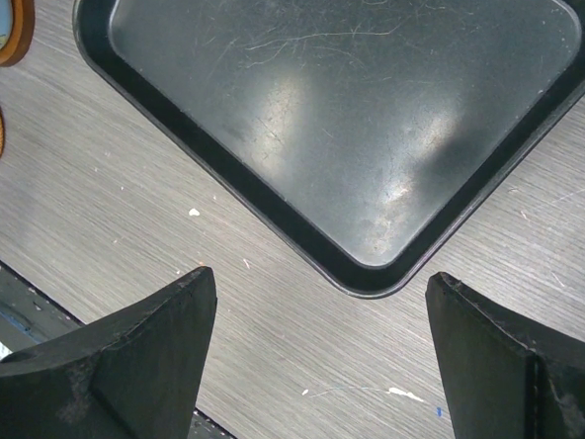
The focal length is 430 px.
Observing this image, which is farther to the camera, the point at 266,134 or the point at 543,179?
the point at 266,134

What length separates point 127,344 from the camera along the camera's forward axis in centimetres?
8.7

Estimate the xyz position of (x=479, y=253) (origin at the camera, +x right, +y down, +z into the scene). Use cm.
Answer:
(12.9, 2.3, 28.3)

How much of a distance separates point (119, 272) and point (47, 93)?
18.5 centimetres

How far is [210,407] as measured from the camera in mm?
429

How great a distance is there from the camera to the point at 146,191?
1.323 feet

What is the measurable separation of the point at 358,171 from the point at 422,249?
7.3 cm

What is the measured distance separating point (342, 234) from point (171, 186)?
163 mm

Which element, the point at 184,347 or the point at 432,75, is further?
the point at 432,75

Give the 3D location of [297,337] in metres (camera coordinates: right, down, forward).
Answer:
(0.005, 0.101, 0.365)

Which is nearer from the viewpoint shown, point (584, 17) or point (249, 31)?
point (584, 17)

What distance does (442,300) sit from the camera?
0.126 metres

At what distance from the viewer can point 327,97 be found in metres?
0.307

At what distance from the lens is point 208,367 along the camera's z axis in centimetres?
41.8

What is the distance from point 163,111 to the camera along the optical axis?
35.9 cm

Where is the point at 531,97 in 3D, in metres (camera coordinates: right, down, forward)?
(0.146, -0.075, 0.250)

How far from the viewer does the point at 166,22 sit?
0.354m

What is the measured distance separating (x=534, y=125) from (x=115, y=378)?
9.77 inches

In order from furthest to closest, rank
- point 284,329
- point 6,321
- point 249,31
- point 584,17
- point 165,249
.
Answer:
1. point 6,321
2. point 165,249
3. point 284,329
4. point 249,31
5. point 584,17

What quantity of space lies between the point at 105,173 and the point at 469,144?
12.95 inches

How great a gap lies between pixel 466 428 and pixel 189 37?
33.8 cm

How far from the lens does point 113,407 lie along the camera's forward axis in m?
0.082

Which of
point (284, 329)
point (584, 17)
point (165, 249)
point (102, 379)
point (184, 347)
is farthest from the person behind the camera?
point (165, 249)
